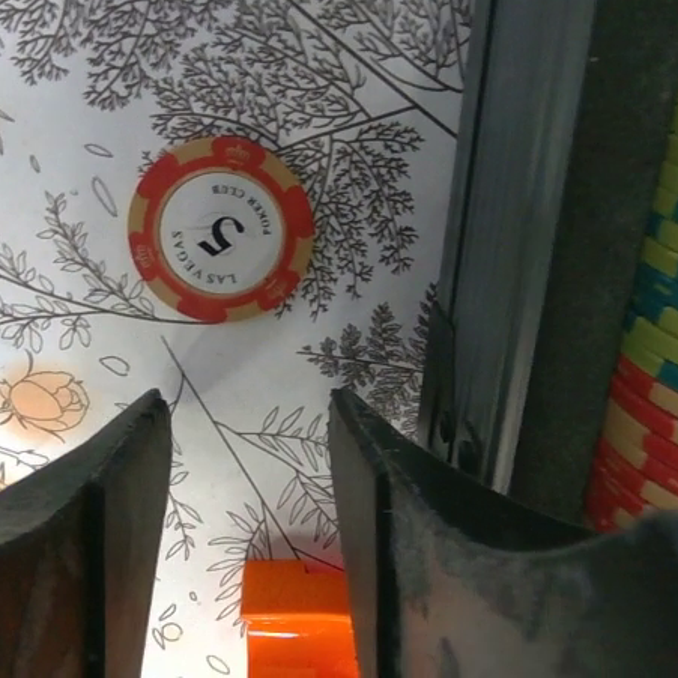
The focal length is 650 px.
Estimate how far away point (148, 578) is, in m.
0.114
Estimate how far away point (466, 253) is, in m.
0.114
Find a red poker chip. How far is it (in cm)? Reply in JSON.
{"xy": [221, 212], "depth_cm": 13.7}
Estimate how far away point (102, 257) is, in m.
0.145
